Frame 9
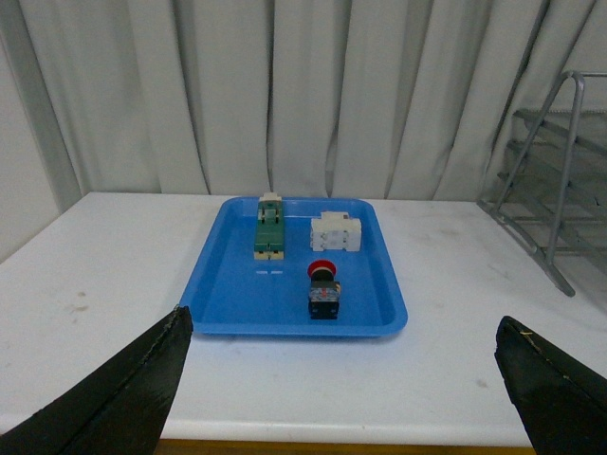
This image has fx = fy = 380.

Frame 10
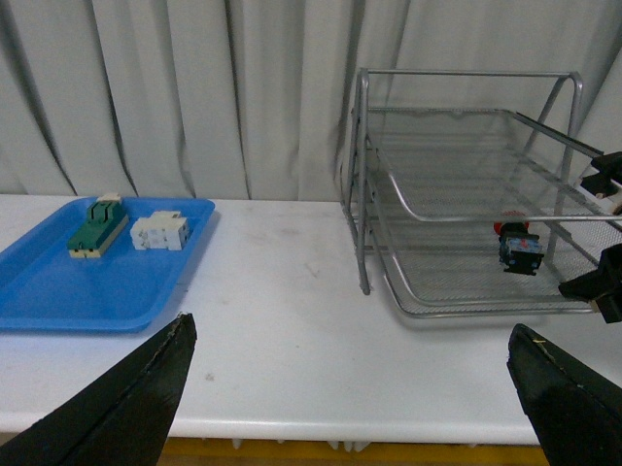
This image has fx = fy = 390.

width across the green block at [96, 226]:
0.056 meters
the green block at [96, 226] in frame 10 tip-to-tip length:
0.116 meters
